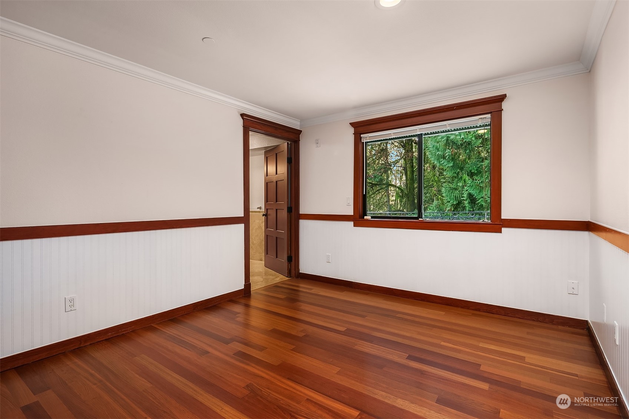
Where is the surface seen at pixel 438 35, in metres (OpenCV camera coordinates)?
(0.96, -1.35, 2.43)

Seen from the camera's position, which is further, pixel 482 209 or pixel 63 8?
pixel 482 209

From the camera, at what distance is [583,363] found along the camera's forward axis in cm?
226

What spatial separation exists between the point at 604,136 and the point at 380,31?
5.85 ft

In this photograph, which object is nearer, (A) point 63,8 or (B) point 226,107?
(A) point 63,8

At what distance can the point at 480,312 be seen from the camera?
339 centimetres

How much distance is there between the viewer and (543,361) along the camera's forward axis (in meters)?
2.31

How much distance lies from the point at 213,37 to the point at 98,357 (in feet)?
8.60

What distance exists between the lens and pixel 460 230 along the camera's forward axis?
3.56 m

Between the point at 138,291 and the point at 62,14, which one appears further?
the point at 138,291

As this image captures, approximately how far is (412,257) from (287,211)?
2.05 m

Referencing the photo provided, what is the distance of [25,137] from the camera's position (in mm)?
2318

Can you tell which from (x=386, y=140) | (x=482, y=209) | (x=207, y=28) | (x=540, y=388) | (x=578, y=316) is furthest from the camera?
(x=386, y=140)

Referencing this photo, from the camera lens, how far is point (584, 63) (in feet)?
9.21

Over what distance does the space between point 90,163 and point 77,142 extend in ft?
0.63

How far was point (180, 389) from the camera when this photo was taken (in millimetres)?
1977

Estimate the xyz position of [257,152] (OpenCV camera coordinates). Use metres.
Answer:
(-1.18, -1.20, 6.53)

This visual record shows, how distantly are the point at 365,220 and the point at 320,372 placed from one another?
2.43 meters

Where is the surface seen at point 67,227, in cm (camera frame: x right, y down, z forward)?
(-200, 15, 253)

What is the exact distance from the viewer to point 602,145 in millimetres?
2307

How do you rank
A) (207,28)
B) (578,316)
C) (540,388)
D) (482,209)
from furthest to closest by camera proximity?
(482,209)
(578,316)
(207,28)
(540,388)

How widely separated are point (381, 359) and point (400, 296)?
5.73ft

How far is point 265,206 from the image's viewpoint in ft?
18.3
